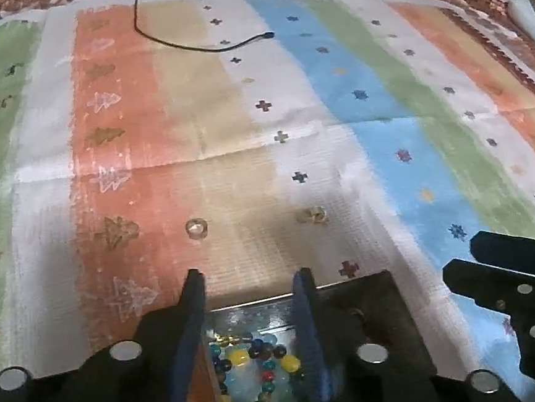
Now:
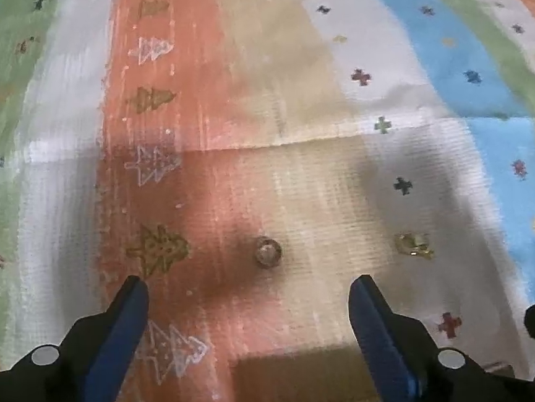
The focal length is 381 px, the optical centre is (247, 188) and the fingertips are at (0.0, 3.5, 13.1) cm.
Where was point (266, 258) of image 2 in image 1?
[196, 233]
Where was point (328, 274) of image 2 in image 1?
[244, 240]
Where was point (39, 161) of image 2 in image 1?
[26, 182]
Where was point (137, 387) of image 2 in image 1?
[106, 326]
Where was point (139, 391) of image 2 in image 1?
[108, 329]
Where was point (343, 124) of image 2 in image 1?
[250, 139]
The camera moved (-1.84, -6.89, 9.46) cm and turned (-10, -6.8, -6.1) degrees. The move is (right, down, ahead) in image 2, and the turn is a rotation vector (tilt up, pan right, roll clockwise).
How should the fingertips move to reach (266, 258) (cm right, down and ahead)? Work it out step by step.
In image 1: (196, 233)
Lens distortion: small
Without the rotation = (196, 233) rotated by (10, 6.8, 6.1) degrees = (241, 163)
Disparity in y = 163 - 258 = -95 px
Pixels from centre = 163 - 188 = -25 px
Depth = (focal length × move down - pixels from centre × move ahead) / disparity = (381 × (-6.89) - (-25) × 9.46) / (-95) = (-2625.09 - (-236.5)) / (-95) = -2388.59 / (-95) = 25.1 cm
Right of the camera = (x - centre x) × depth / focal length = (266 - 247) × 25.1 / 381 = 1.3 cm
Down from the camera = (y - centre y) × depth / focal length = (258 - 188) × 25.1 / 381 = 4.6 cm
Offset = (right, down, depth) - fingertips = (1.3, 4.6, 25.1) - (0.0, 3.5, 13.1) = (1.3, 1.1, 12.0) cm
Would closing now pinch that exact spot? no
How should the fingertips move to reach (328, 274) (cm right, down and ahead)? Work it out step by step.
In image 1: (244, 240)
Lens distortion: small
Without the rotation = (244, 240) rotated by (10, 6.8, 6.1) degrees = (287, 175)
Disparity in y = 175 - 274 = -99 px
Pixels from centre = 175 - 188 = -13 px
Depth = (focal length × move down - pixels from centre × move ahead) / disparity = (381 × (-6.89) - (-13) × 9.46) / (-99) = (-2625.09 - (-122.98)) / (-99) = -2502.11 / (-99) = 25.3 cm
Right of the camera ≈ 5.6 cm
Down from the camera ≈ 5.9 cm
Offset = (right, down, depth) - fingertips = (5.6, 5.9, 25.3) - (0.0, 3.5, 13.1) = (5.6, 2.4, 12.2) cm
Would closing now pinch that exact spot? no
